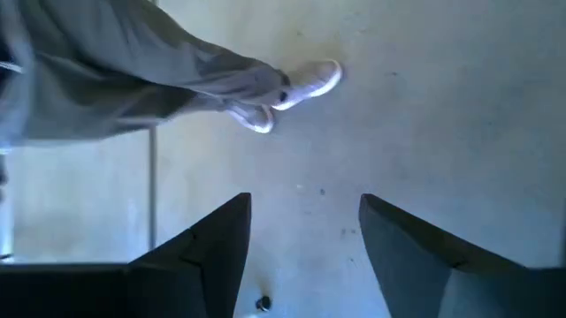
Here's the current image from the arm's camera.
Query: Is the point at (506, 86) nearer than 200 mm to the camera or not? True or false?
Result: False
Query: I need to know: is the point at (565, 169) nearer the camera than the point at (213, 238) is? True or false?
Result: False
Query: What is the distance between the camera and the point at (231, 220)? Use millimetres.
Result: 80 mm
Query: How far away from the viewer does the point at (424, 273) sit? Use millimetres.
Result: 67 mm
Query: distance camera the point at (483, 36)
Use millimetres.
Result: 359 mm
Query: Determine the distance from the point at (565, 169) to the point at (544, 66). Use millimetres.
Result: 117 mm
